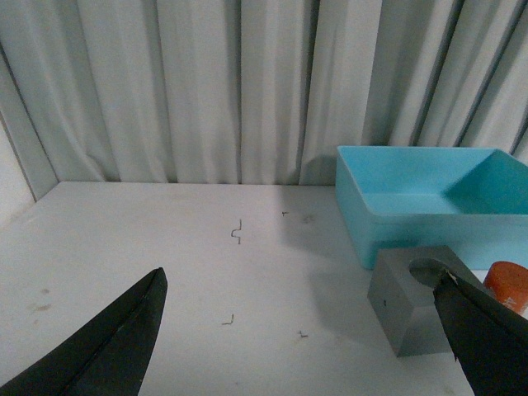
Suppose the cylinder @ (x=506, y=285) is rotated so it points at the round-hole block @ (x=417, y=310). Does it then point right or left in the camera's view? Left.
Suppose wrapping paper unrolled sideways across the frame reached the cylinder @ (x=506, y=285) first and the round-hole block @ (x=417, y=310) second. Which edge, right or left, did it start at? Right.
